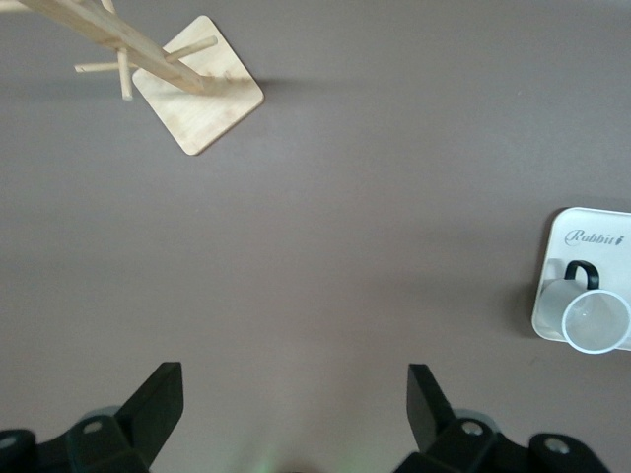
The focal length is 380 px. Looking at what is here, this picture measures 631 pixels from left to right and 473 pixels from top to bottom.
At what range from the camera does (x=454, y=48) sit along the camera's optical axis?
0.577m

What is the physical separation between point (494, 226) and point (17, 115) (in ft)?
2.678

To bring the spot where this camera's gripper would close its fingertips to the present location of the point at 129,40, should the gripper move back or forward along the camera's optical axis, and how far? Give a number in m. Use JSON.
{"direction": "forward", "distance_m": 0.226}

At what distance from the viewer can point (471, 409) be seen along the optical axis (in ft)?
2.180

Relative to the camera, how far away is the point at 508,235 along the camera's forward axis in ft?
2.013

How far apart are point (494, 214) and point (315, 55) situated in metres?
0.379

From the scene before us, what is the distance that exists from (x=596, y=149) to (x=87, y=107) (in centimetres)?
82.0

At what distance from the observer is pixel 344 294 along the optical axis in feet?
2.129

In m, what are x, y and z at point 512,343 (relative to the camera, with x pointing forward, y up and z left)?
(0.641, -0.173, -0.327)

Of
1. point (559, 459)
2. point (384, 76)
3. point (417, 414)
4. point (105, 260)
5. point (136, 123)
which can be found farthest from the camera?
point (105, 260)

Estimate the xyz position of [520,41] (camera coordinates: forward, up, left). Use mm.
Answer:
(568, 299, -302)

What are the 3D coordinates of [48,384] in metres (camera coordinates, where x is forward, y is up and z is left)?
(0.718, -0.273, 0.512)

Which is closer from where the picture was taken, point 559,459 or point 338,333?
point 559,459

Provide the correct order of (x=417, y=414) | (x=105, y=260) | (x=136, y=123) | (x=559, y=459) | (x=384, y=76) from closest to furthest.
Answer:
(x=559, y=459)
(x=417, y=414)
(x=384, y=76)
(x=136, y=123)
(x=105, y=260)

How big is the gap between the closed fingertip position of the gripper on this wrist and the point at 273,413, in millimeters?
591

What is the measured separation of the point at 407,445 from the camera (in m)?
0.685

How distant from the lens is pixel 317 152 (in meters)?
0.616

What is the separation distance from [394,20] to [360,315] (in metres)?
0.472

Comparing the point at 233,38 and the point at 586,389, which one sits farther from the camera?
the point at 586,389

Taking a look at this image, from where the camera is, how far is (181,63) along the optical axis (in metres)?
0.521

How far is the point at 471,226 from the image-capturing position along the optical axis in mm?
616

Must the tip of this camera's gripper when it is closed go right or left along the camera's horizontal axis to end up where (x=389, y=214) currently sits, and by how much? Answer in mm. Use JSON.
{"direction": "right", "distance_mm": 126}

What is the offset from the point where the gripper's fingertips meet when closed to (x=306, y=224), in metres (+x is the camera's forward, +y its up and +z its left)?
(0.471, 0.090, 0.010)

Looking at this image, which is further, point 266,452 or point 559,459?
point 266,452

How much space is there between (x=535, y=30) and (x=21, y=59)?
32.16 inches

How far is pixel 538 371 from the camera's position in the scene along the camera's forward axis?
645 millimetres

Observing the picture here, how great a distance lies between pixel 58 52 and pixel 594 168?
87.7cm
